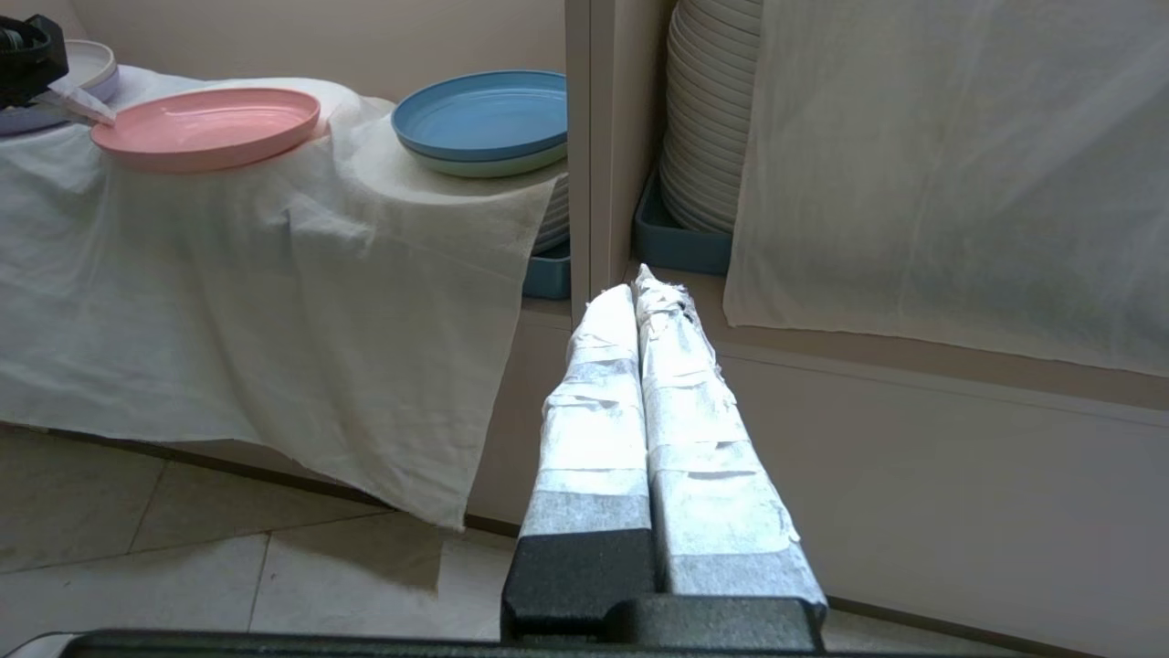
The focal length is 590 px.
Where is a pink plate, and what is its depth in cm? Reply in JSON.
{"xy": [205, 124], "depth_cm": 59.1}
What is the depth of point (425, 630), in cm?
69.4
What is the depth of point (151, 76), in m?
0.688
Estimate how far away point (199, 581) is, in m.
0.735
